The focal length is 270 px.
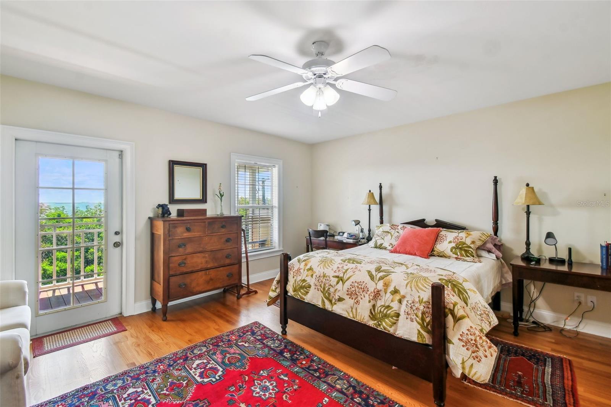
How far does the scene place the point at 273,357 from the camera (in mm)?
2275

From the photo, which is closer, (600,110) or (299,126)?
(600,110)

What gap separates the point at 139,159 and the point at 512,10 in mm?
3578

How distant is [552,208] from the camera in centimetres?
286

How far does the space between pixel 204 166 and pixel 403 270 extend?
288cm

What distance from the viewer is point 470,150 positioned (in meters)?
3.39

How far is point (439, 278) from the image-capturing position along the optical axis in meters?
1.85

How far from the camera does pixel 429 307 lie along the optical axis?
1.74 m

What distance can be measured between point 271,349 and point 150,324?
1.43 metres

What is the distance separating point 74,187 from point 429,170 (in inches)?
165

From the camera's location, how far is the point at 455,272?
2373 mm

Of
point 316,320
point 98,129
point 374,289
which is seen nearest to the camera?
point 374,289

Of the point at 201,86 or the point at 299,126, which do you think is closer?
the point at 201,86

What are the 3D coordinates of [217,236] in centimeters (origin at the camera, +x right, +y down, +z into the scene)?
(-111, 41, 341)

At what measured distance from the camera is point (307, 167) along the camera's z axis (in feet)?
17.1

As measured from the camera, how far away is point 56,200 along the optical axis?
8.84 feet

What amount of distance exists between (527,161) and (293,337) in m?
3.13

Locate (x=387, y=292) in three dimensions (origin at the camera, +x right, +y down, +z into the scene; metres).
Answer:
(0.58, 0.63, 1.93)

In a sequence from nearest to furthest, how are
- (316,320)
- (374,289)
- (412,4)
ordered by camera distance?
(412,4) < (374,289) < (316,320)

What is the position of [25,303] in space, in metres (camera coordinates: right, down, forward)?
(-2.12, 0.76, 2.06)

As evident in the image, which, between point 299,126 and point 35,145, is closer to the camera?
point 35,145

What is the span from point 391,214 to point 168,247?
3.05 meters

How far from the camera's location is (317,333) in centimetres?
270
